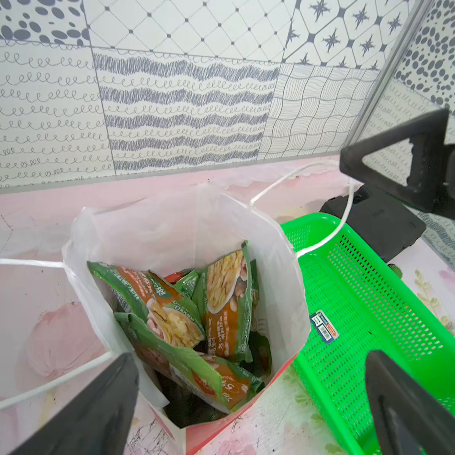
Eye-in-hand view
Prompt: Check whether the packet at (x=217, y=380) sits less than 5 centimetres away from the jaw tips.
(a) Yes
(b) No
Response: b

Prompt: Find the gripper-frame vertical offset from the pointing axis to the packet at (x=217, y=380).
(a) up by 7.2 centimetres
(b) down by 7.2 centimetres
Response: b

